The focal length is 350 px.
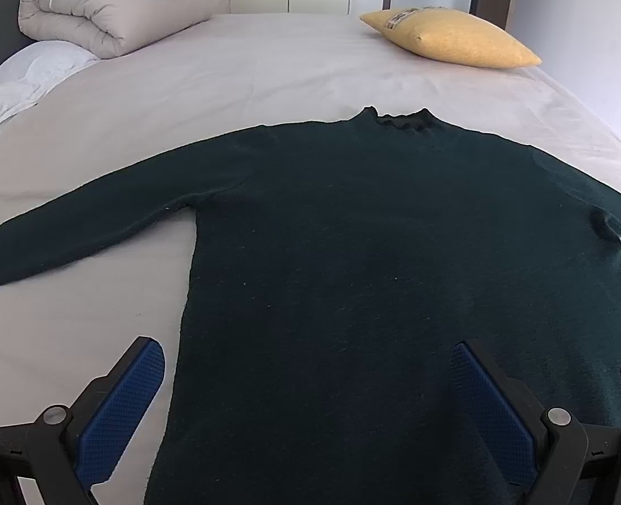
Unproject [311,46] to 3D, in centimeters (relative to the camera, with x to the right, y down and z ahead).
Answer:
(0.6, -68.7, 102.2)

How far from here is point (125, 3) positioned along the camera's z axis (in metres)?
0.875

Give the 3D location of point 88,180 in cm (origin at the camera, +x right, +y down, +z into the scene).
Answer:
(-38.7, -12.4, 51.0)

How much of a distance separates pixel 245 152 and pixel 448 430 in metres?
0.469

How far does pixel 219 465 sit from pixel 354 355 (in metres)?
0.156

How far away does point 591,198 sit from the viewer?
19.16 inches

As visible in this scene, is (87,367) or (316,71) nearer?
(87,367)

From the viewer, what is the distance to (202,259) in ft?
1.260

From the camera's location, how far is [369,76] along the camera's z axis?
82.4 centimetres

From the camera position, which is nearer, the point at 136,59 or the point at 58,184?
the point at 58,184

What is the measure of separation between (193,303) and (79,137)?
56.4 centimetres

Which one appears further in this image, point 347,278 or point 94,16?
point 94,16

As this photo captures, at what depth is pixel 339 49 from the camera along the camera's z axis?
1006 mm

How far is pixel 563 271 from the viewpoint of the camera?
37.3cm

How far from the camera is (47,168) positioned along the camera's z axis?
54.5cm

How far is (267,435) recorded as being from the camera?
0.256 meters

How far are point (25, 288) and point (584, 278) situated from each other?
2.468 feet
